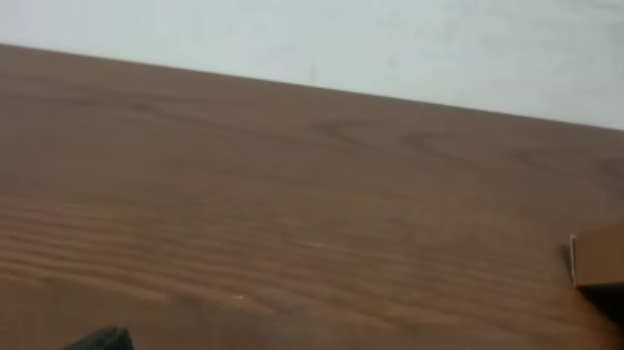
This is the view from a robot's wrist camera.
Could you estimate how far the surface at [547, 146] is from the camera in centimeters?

54.4

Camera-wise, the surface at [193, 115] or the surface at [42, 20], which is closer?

surface at [193, 115]

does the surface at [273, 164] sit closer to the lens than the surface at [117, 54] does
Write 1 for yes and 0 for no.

1

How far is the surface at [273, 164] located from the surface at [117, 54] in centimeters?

28.9

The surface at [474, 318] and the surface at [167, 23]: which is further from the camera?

surface at [167, 23]

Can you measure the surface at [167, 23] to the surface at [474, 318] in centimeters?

47.1

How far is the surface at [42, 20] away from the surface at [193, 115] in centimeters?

24.2

